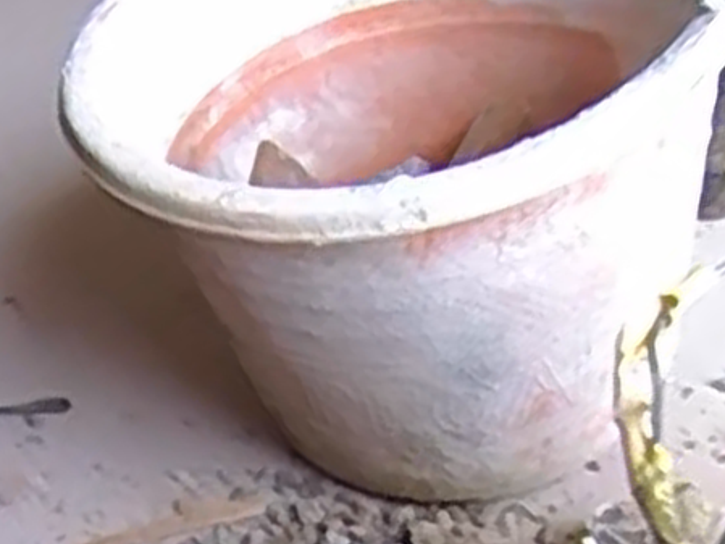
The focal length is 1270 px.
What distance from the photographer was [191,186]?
40.2 centimetres

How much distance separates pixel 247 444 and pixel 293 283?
0.556 feet

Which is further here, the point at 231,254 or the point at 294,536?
the point at 294,536

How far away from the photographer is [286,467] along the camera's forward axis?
0.564 metres

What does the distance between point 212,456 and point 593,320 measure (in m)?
0.200

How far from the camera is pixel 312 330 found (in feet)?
1.477

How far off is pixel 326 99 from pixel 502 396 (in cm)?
21.8

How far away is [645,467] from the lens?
0.260 metres

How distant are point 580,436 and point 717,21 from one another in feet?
0.567

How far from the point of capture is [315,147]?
633mm

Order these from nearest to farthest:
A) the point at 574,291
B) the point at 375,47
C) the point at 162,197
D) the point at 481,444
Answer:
the point at 162,197
the point at 574,291
the point at 481,444
the point at 375,47

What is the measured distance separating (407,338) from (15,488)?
21.9 centimetres

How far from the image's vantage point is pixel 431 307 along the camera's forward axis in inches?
16.94

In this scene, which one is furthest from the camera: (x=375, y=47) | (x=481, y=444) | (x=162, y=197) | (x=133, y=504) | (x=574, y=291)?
(x=375, y=47)

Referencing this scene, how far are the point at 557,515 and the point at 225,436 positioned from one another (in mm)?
159

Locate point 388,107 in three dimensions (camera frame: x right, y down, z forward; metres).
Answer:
(0.013, -0.083, 0.647)

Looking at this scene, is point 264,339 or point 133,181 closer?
point 133,181

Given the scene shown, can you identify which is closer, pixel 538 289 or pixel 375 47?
pixel 538 289

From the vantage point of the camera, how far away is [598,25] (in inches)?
23.67

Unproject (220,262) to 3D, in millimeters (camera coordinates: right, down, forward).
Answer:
(-50, -3, 446)

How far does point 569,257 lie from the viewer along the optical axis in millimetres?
438

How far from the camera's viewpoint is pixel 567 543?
517mm

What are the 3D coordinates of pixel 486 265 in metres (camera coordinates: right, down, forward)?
(0.041, -0.002, 0.421)
